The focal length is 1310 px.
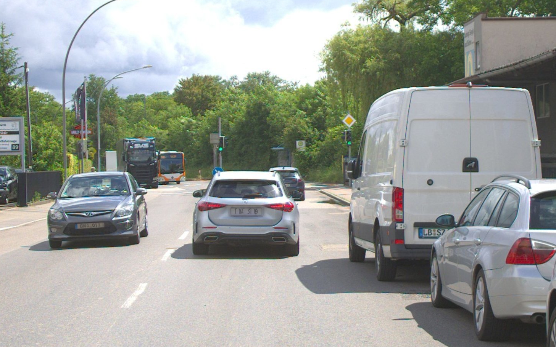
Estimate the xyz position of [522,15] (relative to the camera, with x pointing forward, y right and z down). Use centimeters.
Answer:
(6247, 1161, -750)

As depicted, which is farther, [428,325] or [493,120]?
[493,120]

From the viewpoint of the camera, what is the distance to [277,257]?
21.6 metres

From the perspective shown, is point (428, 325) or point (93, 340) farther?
point (428, 325)

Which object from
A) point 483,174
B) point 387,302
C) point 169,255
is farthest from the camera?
point 169,255

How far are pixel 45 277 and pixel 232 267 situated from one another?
9.66ft

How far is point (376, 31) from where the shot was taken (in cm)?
7902

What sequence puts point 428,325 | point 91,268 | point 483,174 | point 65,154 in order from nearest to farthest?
point 428,325 → point 483,174 → point 91,268 → point 65,154

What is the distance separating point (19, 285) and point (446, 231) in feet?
18.0

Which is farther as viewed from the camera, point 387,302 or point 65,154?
point 65,154

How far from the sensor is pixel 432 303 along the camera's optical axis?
574 inches

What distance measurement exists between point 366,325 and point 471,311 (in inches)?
64.3

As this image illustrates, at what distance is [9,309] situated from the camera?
540 inches

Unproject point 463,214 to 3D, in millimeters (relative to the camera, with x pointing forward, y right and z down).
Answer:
(16200, 2286, 502)

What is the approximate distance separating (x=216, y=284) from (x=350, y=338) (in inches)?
200

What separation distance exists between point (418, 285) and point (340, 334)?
5.06 m

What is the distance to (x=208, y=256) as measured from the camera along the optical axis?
2163 cm

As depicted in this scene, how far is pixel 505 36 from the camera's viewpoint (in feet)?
205

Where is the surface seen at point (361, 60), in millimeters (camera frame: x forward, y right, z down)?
(76044, 4838, -6540)

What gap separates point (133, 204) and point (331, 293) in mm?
10666

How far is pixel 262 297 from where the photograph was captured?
49.1 feet

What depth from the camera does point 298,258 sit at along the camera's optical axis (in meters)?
21.3

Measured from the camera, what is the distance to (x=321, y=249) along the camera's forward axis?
23779mm
